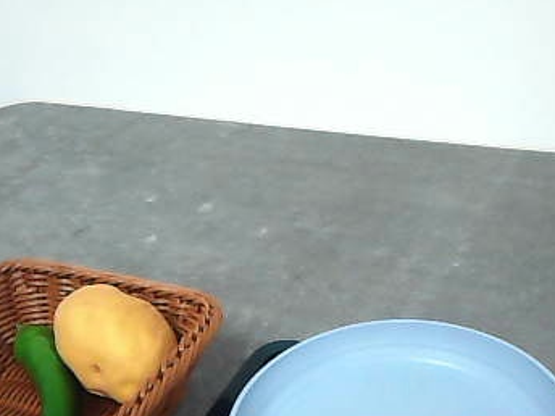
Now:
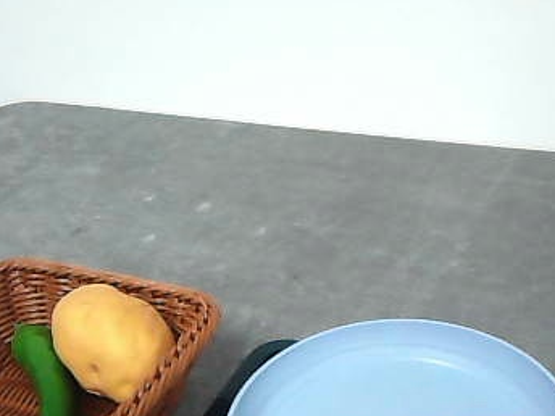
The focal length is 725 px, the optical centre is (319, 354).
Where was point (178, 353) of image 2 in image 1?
[180, 354]
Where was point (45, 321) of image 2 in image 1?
[48, 322]
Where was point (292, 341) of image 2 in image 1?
[294, 341]
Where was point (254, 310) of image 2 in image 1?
[255, 310]
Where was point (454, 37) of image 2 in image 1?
[455, 38]
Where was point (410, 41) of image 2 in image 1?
[411, 42]
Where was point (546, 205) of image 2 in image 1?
[547, 206]
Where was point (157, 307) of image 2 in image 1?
[159, 307]
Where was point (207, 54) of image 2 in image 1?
[208, 54]
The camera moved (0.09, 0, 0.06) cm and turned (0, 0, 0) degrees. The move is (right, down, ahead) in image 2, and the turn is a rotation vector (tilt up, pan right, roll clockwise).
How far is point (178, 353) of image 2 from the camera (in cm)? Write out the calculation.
In image 1: (180, 354)
Lens distortion: small
Corrected for the turn = (180, 354) rotated by (0, 0, 0) degrees = (180, 354)
Disparity in x = 180 - 178 = 2 px, too small to triangulate
Estimated depth: about 42.4 cm
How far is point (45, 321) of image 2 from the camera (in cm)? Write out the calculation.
In image 1: (48, 322)
Lens distortion: small
Corrected for the turn = (48, 322) rotated by (0, 0, 0) degrees = (48, 322)
Disparity in x = 48 - 45 = 3 px, too small to triangulate
Estimated depth: about 52.2 cm
